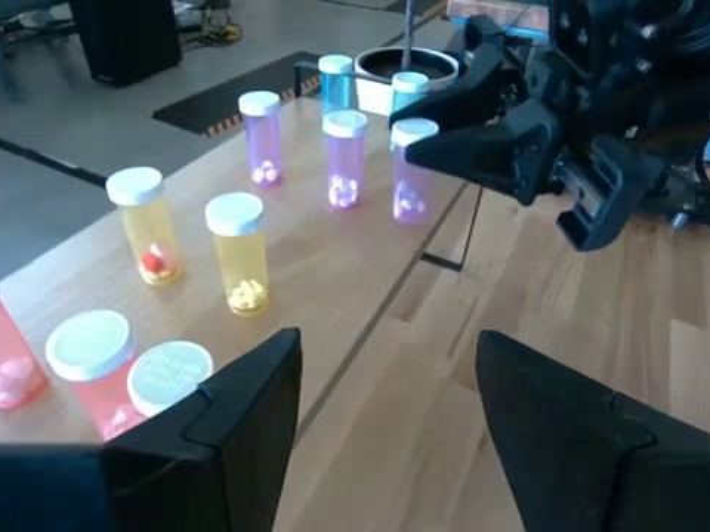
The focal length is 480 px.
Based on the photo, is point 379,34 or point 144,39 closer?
point 144,39

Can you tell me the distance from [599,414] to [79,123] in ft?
10.334

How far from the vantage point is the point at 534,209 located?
23.91 inches

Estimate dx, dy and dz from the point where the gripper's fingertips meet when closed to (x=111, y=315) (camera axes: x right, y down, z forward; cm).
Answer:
(-9.6, -0.3, 5.9)

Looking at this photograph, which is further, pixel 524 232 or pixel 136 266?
pixel 524 232

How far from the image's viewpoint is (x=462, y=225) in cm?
57.4

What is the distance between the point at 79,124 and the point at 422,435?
2930mm

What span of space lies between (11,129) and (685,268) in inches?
123.03

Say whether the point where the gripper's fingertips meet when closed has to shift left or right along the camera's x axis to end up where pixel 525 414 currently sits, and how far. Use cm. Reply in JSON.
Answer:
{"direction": "right", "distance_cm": 2.0}

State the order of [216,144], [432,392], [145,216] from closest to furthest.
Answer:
[145,216] < [432,392] < [216,144]

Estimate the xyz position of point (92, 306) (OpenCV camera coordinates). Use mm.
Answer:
(-139, 22, 253)

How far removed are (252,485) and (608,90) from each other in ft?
0.905

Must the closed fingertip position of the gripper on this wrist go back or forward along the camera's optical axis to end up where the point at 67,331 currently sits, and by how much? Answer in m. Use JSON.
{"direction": "forward", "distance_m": 0.052}

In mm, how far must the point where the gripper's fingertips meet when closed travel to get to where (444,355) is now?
327

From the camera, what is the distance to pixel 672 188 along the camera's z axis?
0.597 m

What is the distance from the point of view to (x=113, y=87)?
9.980ft

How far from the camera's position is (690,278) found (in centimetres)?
51.2

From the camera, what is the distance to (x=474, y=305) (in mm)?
473

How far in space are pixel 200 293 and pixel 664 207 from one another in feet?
1.912

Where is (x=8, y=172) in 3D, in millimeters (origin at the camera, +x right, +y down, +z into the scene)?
(-1649, -446, 2259)

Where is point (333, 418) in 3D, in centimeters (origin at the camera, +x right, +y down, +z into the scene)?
(-1.7, 11.9, 37.2)

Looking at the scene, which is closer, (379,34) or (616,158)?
(616,158)

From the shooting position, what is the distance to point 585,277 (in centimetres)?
50.9

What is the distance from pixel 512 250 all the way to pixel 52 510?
546mm

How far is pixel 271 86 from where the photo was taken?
3124 millimetres

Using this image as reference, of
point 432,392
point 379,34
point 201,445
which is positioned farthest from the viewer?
point 379,34

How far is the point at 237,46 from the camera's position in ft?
12.111
